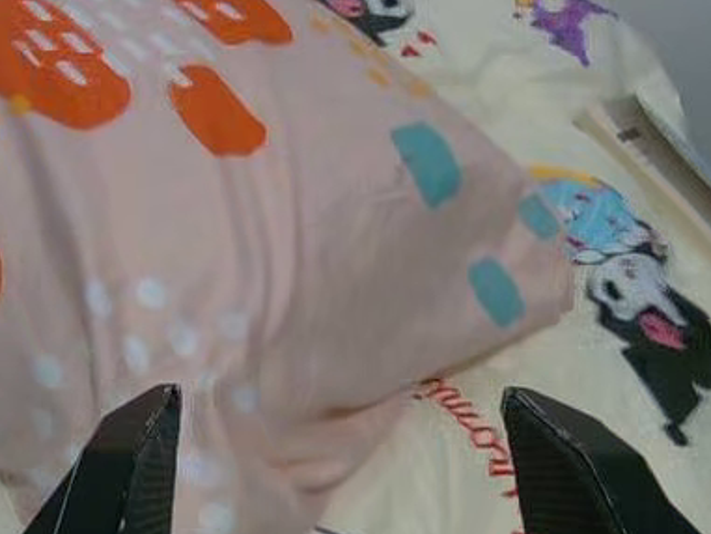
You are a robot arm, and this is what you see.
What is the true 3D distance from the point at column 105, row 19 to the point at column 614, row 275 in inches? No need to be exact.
17

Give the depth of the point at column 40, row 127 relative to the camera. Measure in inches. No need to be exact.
12

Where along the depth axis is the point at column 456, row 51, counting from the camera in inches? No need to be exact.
31

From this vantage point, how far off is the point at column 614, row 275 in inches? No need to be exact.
24

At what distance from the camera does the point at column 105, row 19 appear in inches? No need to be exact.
14

